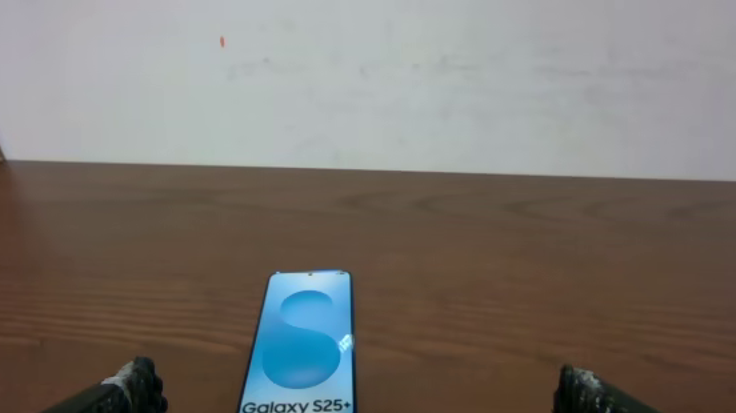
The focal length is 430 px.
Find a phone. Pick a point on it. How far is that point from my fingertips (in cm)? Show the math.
Where the fingertips would meet: pixel (358, 393), depth ≈ 9.5 cm
Phone: pixel (298, 393), depth ≈ 28.1 cm
Forward = object depth - fingertip depth = 28.1 - 9.5 = 18.6 cm
Right of the fingertips ≈ -4.1 cm
Down from the fingertips ≈ 6.6 cm
Straight-line distance = √(forward² + right² + down²) = √(18.6² + (-4.1)² + 6.6²) = 20.2 cm
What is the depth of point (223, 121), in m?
0.591
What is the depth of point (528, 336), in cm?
33.9
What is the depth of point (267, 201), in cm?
52.8
